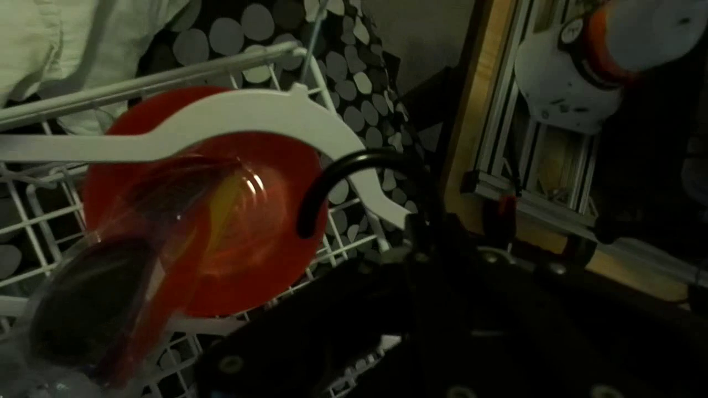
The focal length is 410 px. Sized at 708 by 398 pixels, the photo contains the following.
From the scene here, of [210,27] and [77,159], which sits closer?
[77,159]

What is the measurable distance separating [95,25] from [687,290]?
1.14m

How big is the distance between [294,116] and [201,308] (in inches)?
4.76

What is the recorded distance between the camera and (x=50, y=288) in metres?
0.15

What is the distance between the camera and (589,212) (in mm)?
773

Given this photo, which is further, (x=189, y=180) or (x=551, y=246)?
(x=551, y=246)

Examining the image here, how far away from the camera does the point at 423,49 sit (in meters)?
1.60

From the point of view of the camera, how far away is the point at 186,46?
577mm

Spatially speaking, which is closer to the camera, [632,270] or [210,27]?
[210,27]

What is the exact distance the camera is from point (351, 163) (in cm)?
14.9

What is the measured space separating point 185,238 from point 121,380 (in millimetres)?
73

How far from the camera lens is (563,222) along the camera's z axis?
744 mm

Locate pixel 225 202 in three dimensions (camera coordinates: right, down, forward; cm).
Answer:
(-7.6, 0.1, 23.3)

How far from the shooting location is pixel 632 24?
528 mm

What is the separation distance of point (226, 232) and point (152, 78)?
0.330ft

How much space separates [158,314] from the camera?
17.5cm

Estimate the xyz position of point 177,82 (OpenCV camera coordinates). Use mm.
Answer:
(-110, -73, 249)

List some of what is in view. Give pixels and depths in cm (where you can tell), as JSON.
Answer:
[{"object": "rack", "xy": [183, 77], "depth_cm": 24.7}, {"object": "clear plastic bag", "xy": [99, 292]}, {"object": "hanger", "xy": [324, 128]}]
